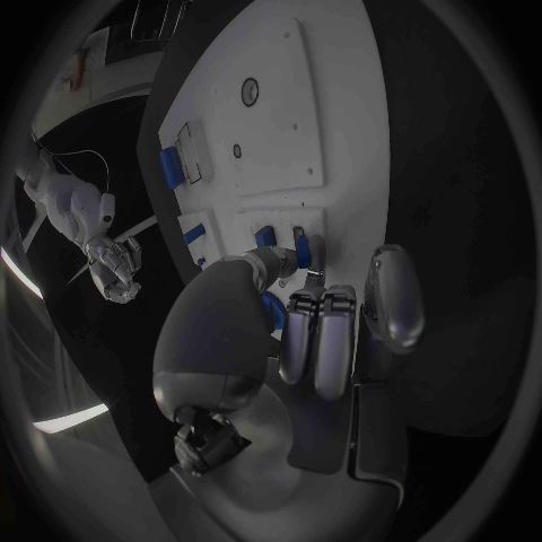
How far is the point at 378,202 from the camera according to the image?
92 millimetres

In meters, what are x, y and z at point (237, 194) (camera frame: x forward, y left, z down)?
(0.164, 0.041, -0.069)

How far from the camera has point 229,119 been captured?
0.401ft

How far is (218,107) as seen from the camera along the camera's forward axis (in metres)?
0.123

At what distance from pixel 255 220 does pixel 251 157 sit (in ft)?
0.177

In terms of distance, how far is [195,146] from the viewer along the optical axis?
0.155 meters

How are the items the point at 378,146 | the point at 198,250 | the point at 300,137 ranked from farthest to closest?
the point at 198,250, the point at 300,137, the point at 378,146

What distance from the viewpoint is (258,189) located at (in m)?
0.143

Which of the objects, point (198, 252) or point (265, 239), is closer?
point (265, 239)

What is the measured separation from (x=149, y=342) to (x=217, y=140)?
3.699ft

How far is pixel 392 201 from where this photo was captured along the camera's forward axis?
0.295 feet

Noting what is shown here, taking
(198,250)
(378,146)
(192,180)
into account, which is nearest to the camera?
(378,146)

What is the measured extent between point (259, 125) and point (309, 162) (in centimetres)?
5.4

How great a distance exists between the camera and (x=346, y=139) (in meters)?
0.086

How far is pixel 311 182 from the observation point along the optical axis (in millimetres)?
109

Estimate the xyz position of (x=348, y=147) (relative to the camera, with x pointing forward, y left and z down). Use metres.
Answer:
(0.088, -0.053, -0.070)

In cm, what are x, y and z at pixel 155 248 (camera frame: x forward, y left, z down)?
(101.5, 95.9, -14.1)

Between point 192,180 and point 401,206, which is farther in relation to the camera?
point 192,180

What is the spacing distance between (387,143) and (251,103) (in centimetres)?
11.2

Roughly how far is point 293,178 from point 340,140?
45mm

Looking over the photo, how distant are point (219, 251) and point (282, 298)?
118mm

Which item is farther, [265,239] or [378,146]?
[265,239]

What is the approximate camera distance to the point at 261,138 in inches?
4.52
